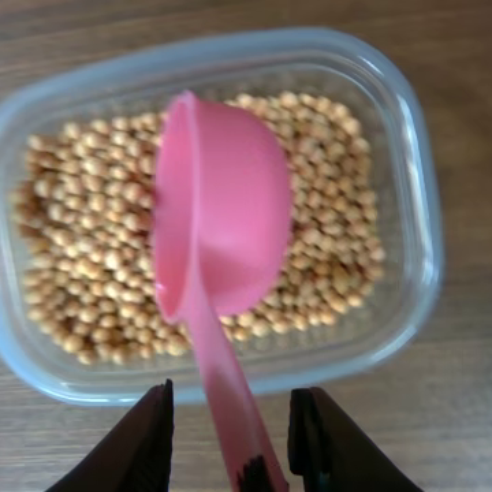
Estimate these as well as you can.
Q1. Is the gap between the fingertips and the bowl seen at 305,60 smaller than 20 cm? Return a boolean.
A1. True

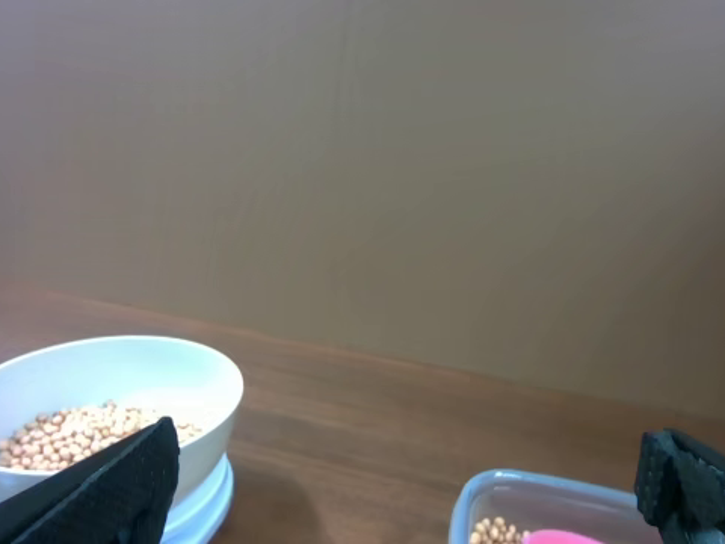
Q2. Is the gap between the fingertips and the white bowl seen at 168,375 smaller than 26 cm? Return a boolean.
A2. False

